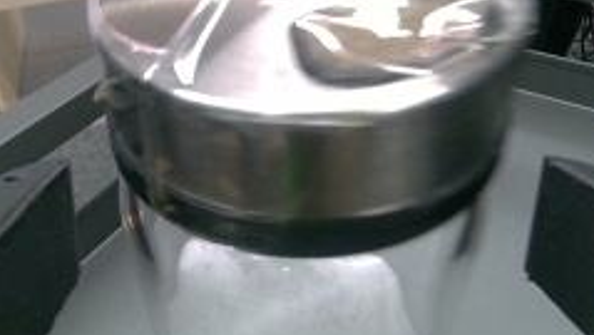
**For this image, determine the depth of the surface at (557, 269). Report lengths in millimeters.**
99 mm

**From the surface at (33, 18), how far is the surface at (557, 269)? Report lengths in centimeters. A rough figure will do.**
177 cm

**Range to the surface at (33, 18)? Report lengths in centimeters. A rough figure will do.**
157 cm

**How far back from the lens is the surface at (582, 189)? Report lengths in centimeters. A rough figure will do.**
9 cm

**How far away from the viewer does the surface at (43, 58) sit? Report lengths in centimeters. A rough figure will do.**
148 cm

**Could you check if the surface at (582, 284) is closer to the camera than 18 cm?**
yes

